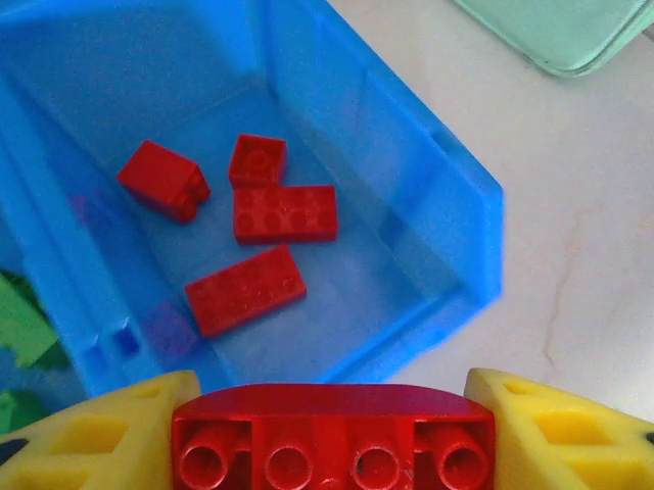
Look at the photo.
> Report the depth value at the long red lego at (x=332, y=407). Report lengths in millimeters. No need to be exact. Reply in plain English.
Depth: 71 mm.
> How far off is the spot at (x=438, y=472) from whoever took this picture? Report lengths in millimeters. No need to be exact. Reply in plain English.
It's roughly 66 mm from the lens.
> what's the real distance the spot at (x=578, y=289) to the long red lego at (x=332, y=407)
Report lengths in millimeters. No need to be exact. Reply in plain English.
Straight line: 251 mm.
